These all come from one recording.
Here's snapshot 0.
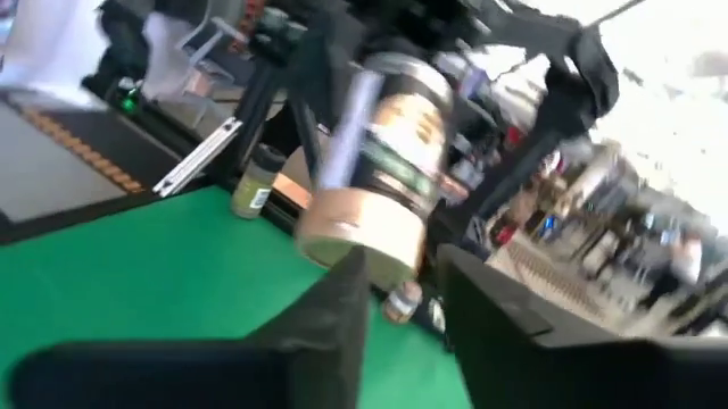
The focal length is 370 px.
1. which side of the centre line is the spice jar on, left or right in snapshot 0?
left
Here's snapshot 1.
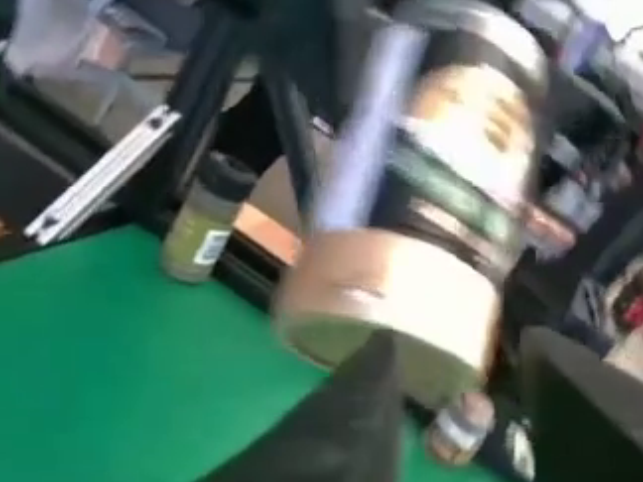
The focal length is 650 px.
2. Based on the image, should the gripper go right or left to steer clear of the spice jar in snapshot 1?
right
